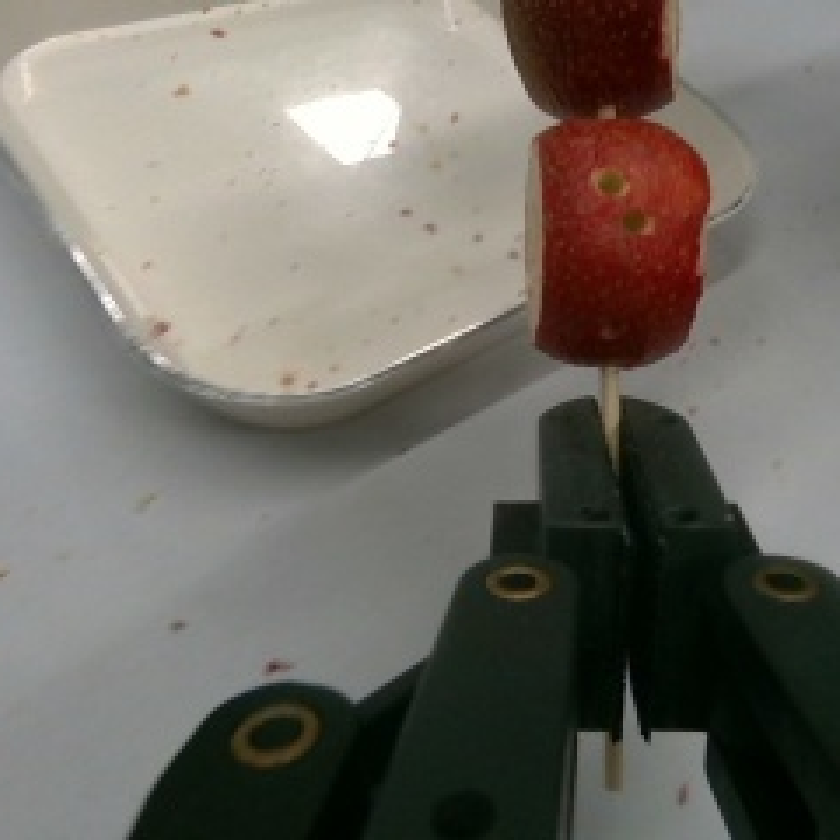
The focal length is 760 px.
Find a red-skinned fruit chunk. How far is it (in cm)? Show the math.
Pixel: (617, 173)
Endpoints: (617, 120), (617, 365)
Size in the image = 365 − 120 = 245 px
Physical size ≈ 2.8 cm
Depth = focal length × physical size ÷ size in the image = 760 × 2.8 ÷ 245 = 8.7 cm
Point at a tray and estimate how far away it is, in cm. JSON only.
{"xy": [267, 148], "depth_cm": 17.8}
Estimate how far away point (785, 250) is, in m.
0.198
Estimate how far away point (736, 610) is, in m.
0.067
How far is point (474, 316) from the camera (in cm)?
16.0
